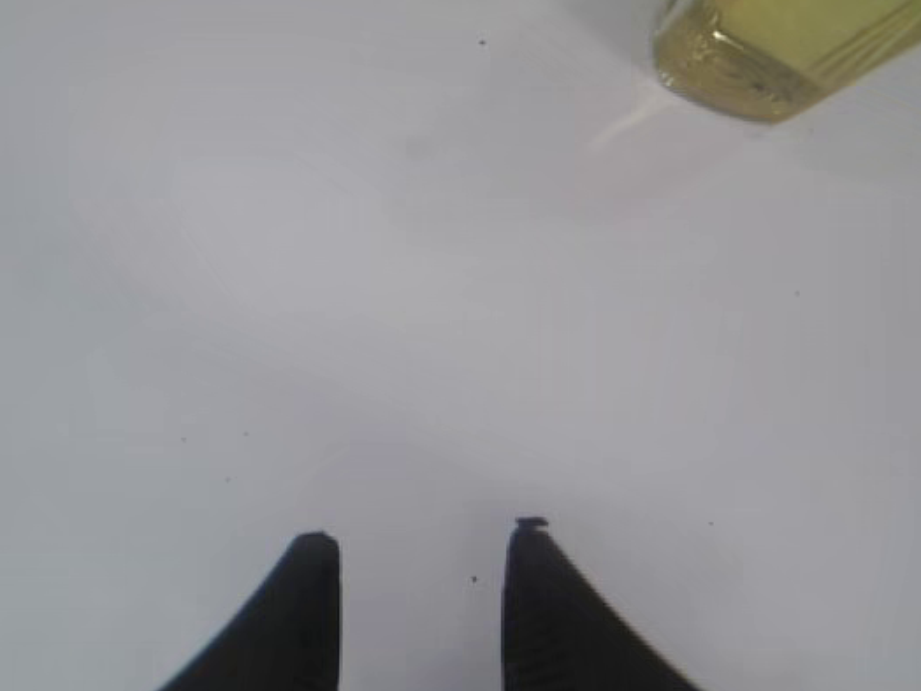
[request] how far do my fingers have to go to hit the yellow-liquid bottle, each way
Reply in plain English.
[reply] To get to the yellow-liquid bottle: 10.3 centimetres to the right, 6.9 centimetres up and 18.4 centimetres forward.
